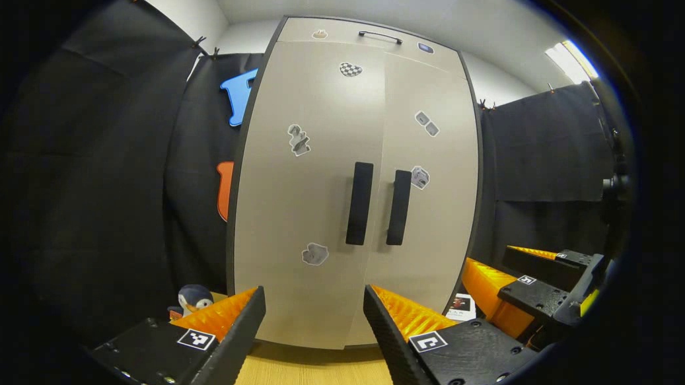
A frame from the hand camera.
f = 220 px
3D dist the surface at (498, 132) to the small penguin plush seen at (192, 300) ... 163.2 cm.
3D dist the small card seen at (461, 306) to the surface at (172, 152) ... 130.3 cm.
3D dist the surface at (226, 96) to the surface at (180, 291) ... 87.2 cm.
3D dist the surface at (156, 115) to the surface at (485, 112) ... 170.1 cm.
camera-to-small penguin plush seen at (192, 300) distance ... 35.6 cm.
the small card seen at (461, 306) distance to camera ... 59.0 cm.
